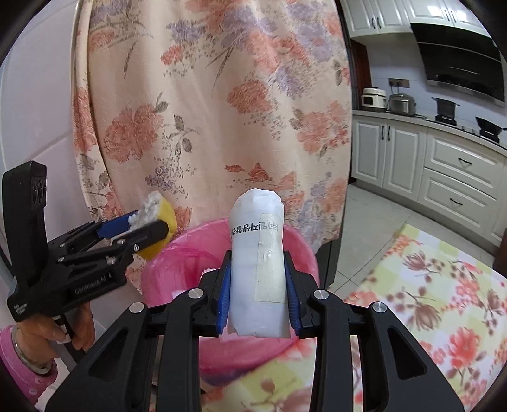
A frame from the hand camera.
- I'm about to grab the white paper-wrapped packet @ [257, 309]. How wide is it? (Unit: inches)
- Roughly 1.1 inches.
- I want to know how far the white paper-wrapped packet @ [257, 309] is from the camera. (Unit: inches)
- 3.2 inches or so.
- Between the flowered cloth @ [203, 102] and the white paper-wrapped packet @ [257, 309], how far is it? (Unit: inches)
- That's roughly 13.8 inches.
